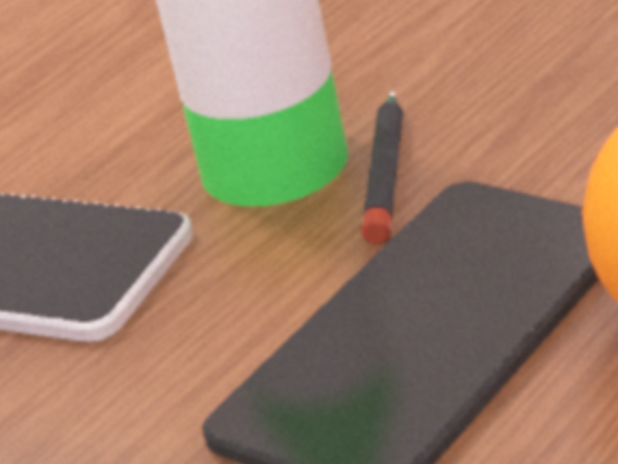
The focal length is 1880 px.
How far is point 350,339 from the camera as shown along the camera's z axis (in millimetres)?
632

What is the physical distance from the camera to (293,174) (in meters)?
0.721

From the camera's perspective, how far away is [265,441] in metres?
0.596

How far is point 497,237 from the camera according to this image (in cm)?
66.6

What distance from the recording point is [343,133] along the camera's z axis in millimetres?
741

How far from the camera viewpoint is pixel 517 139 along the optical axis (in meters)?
0.734

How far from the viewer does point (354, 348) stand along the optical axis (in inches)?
24.72

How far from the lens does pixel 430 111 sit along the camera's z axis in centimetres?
76.4

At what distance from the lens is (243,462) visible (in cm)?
59.8
